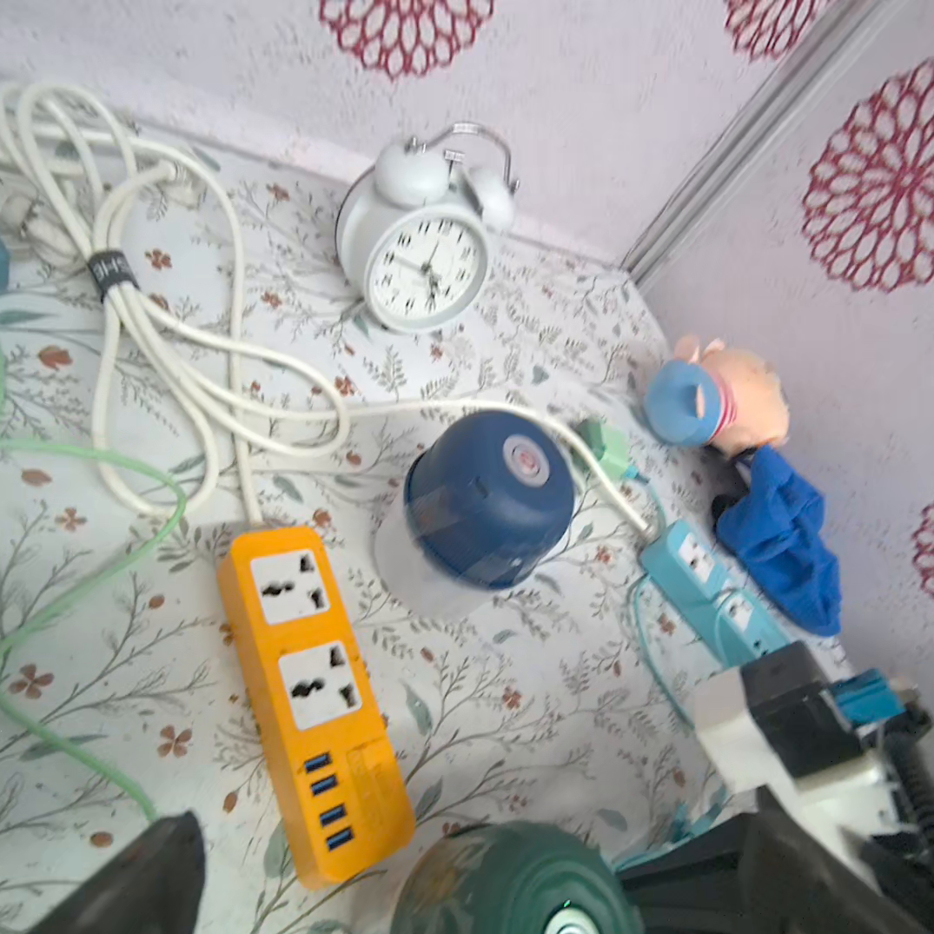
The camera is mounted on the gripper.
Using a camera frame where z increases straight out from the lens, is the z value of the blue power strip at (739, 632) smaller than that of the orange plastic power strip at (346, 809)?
no
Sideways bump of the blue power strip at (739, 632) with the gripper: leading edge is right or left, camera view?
right
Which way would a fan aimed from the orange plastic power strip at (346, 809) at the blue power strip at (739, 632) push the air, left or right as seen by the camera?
right
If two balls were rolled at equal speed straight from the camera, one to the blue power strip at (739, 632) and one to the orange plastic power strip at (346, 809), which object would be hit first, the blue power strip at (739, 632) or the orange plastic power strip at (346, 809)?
the orange plastic power strip
